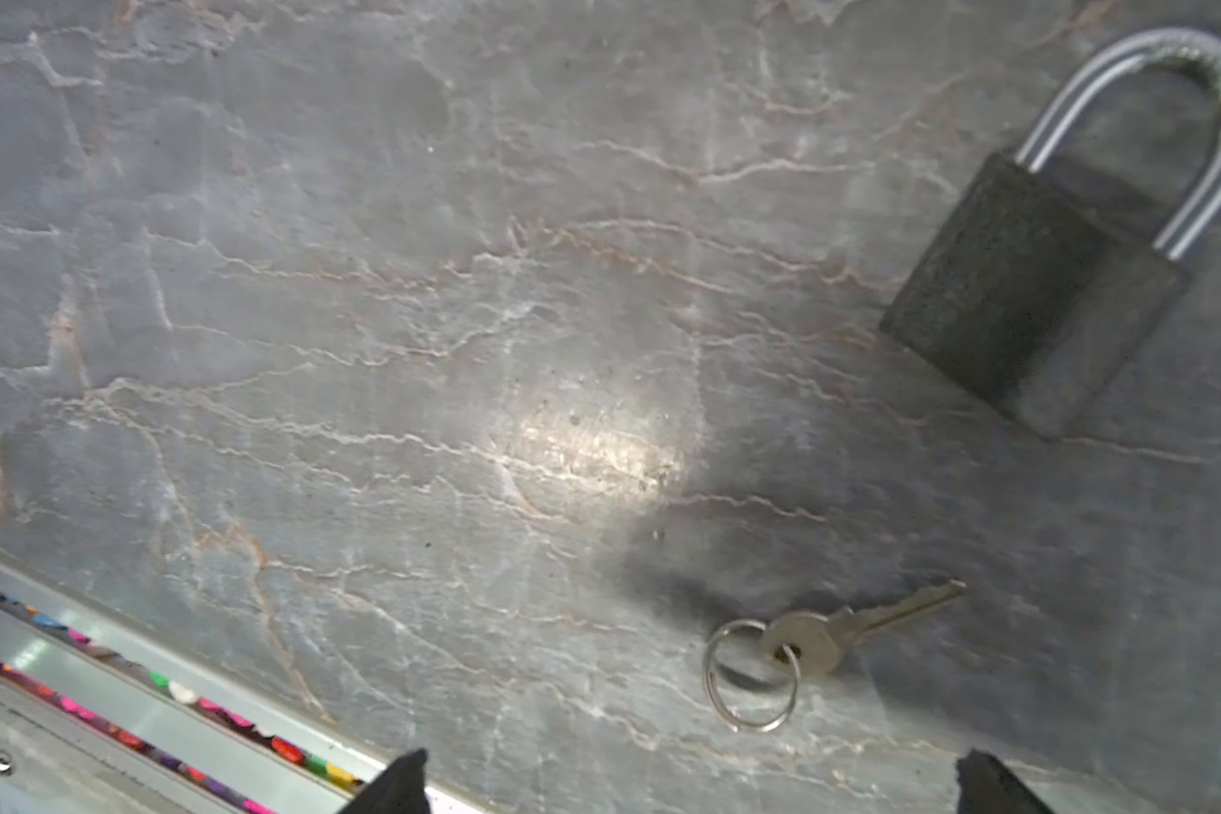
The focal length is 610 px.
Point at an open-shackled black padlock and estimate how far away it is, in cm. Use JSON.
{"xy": [1031, 301], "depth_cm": 8.7}
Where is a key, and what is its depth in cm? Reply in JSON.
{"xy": [820, 636], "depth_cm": 12.2}
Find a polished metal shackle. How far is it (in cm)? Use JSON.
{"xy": [1194, 52], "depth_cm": 8.3}
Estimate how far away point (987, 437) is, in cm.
10.5
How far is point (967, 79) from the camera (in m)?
0.093
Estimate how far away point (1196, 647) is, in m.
0.103
